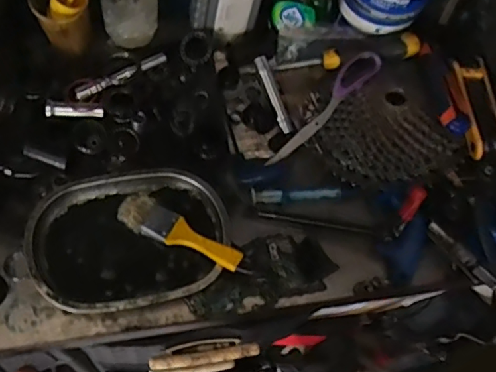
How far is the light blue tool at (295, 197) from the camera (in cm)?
63.3
